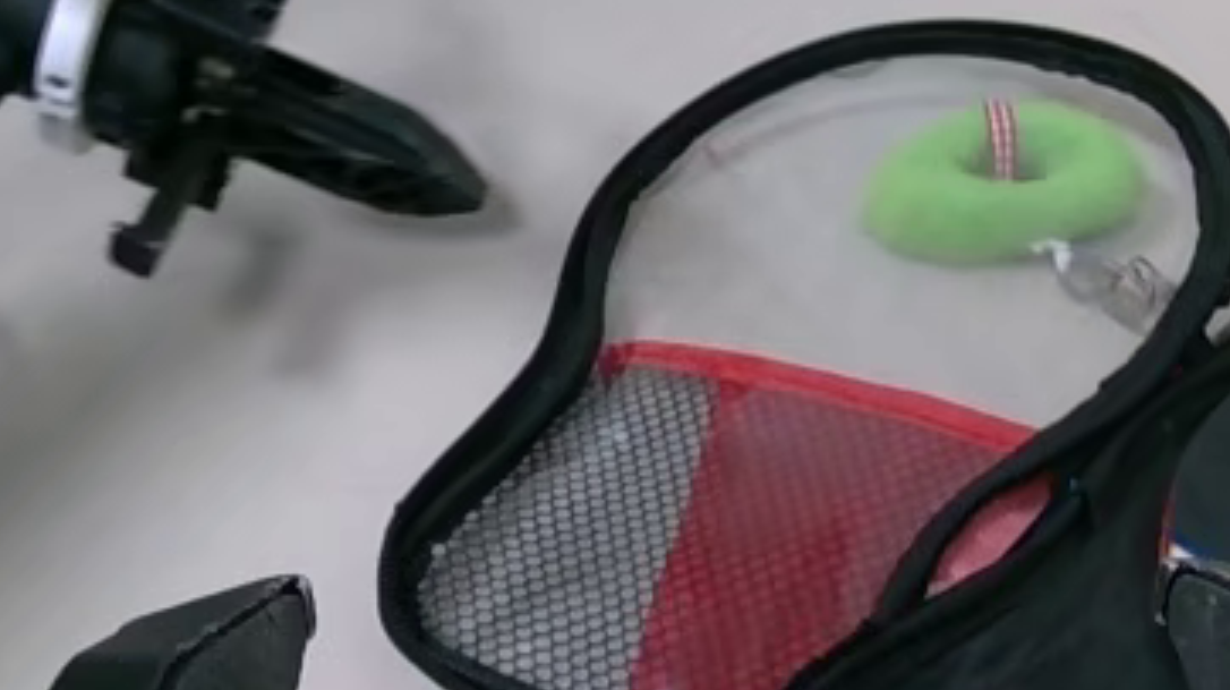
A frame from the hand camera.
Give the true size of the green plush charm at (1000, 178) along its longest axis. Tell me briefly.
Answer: Probably 74 millimeters.
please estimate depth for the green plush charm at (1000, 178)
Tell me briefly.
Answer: Close to 374 millimeters.
